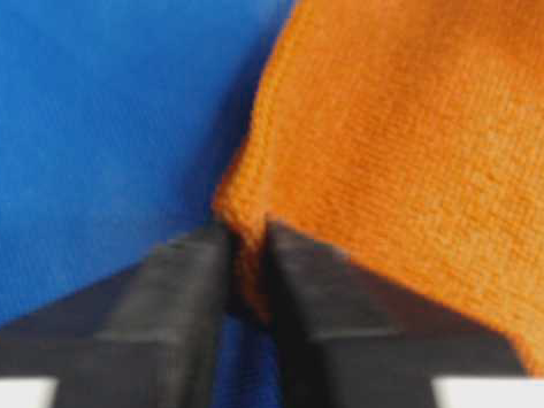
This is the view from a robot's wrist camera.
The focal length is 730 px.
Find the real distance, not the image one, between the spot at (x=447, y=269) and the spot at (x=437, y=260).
approximately 0.3 cm
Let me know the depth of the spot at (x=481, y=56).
approximately 18.2 cm
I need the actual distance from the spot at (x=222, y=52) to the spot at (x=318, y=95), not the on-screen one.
approximately 2.5 cm
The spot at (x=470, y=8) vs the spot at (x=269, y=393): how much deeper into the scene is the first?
approximately 3.8 cm
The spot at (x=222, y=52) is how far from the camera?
approximately 17.4 cm
